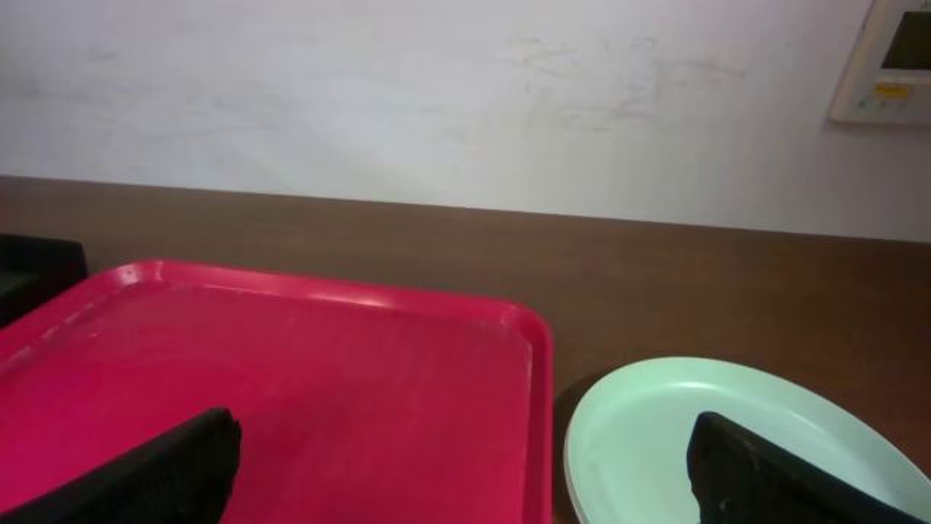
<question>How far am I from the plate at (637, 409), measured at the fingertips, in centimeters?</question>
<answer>25.0 cm.</answer>
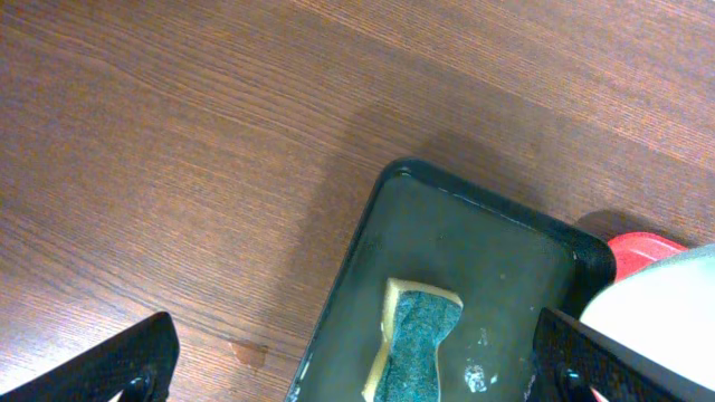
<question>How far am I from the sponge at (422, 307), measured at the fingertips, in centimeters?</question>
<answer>17.7 cm.</answer>
